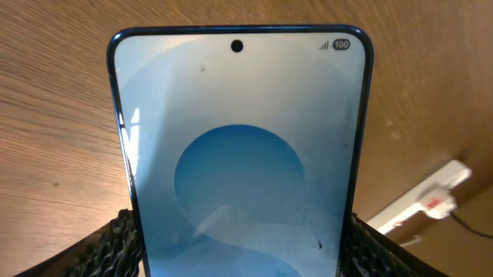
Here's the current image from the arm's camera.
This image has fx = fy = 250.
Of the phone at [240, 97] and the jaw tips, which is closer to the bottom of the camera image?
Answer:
the jaw tips
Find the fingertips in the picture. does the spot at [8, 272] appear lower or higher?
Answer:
lower
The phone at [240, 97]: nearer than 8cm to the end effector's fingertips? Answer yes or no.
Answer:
yes
